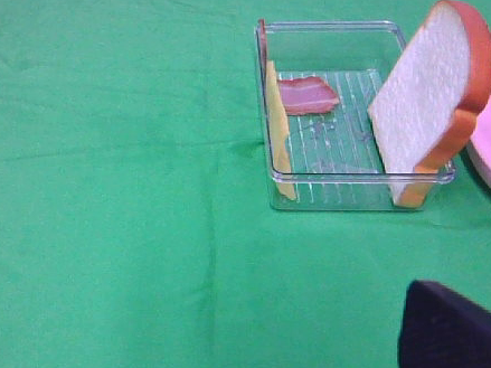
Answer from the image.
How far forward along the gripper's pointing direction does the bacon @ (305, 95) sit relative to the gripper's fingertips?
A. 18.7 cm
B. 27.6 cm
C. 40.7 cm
C
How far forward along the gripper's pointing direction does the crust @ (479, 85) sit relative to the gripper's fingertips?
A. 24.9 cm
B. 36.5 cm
A
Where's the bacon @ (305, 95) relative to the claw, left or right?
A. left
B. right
B
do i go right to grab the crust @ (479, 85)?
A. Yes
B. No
A
